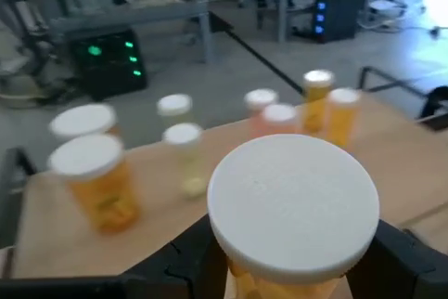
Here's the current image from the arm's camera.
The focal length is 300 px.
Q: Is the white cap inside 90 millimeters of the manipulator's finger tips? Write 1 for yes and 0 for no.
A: 1
